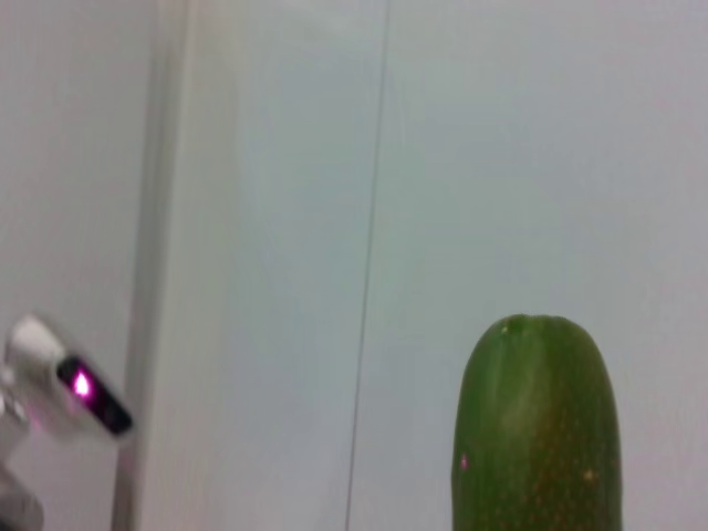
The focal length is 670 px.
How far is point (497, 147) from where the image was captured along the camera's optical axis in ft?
1.754

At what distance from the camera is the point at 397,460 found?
62.1 cm

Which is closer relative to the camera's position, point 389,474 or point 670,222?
point 670,222

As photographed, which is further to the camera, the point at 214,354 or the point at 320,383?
the point at 214,354

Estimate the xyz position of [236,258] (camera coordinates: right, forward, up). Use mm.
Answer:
(-182, 971, 15)

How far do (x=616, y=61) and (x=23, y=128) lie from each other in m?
1.157

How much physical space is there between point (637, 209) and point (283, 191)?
504 millimetres

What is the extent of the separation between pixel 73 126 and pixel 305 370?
2.695 feet

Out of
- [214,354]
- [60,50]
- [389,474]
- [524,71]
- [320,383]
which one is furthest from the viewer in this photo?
[60,50]

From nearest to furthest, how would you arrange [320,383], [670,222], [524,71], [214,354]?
[670,222]
[524,71]
[320,383]
[214,354]

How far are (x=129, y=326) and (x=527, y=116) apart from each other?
3.652ft

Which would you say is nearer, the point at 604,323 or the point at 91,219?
the point at 604,323

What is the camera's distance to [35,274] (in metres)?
1.307

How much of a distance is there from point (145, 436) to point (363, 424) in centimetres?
75.8

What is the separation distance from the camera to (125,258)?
1386 mm

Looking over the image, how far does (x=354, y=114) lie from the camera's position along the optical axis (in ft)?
2.350

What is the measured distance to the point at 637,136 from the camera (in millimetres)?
432

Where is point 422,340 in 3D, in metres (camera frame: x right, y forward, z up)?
(0.055, 0.602, -0.064)

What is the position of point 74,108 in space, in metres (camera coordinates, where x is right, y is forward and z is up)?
(-0.551, 1.300, 0.308)

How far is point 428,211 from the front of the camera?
60.4 centimetres

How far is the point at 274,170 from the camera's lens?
0.873m

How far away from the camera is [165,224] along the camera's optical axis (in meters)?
1.283

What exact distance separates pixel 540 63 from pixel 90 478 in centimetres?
127.5
